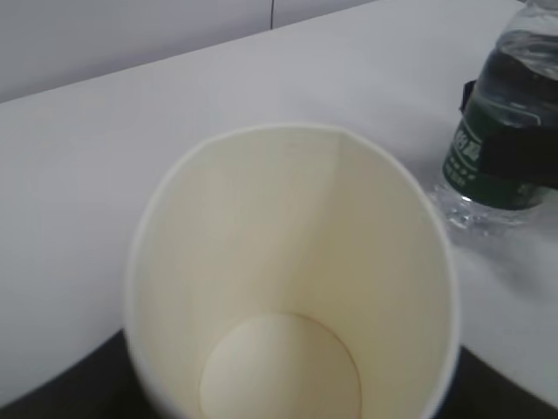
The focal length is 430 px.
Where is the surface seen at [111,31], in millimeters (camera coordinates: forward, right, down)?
(392, -152, -148)

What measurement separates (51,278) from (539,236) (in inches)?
12.12

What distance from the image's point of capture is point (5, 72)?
0.357 m

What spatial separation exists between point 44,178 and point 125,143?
0.202 feet

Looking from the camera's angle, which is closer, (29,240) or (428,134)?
(29,240)

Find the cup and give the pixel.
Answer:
(288,289)

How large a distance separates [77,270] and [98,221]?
0.038 m

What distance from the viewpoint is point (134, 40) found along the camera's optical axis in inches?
16.20

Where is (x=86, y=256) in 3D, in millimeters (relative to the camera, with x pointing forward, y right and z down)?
(257, -114, 36)

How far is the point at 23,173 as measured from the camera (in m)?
0.304

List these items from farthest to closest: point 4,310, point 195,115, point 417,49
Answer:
point 417,49 > point 195,115 > point 4,310

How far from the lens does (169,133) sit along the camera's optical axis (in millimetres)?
346

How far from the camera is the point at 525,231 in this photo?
11.60 inches

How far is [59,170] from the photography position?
1.010ft

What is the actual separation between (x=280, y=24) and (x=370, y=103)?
185 millimetres

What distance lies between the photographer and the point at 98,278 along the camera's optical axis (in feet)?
0.808

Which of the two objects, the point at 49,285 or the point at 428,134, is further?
the point at 428,134

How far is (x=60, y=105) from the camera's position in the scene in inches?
14.32
